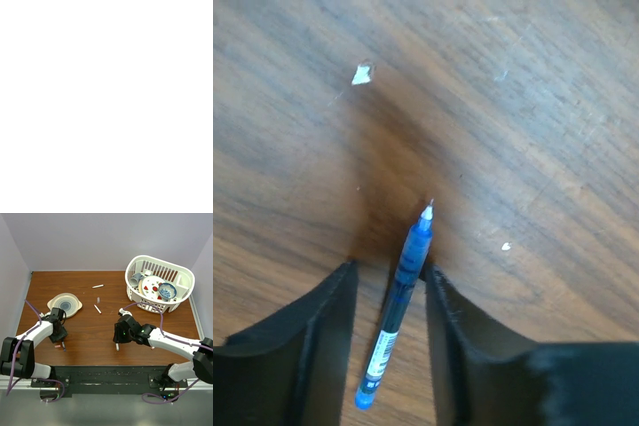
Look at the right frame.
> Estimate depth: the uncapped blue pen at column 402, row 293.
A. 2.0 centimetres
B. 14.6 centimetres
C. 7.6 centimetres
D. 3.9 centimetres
B
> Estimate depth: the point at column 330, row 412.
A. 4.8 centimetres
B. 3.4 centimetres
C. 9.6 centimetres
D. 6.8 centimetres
C
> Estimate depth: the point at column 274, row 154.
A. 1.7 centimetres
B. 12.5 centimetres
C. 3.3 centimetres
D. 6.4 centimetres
B
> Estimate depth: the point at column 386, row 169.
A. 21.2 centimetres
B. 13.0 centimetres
B
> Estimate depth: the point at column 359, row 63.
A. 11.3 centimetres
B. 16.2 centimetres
A
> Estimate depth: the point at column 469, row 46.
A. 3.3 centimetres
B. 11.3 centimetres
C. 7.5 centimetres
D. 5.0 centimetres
B
